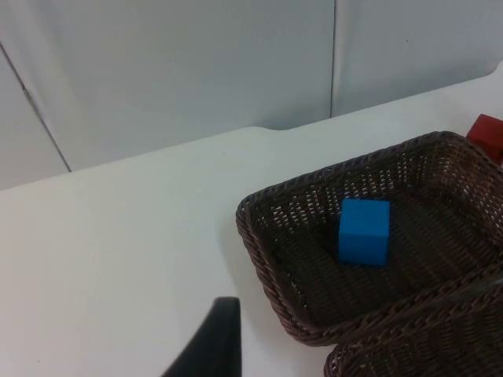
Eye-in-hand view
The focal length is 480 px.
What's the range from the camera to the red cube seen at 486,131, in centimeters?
About 59.8 cm.
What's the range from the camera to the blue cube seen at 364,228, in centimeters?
About 49.3 cm.
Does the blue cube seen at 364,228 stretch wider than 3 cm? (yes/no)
yes
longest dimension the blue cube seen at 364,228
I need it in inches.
My estimate is 2.7 in.
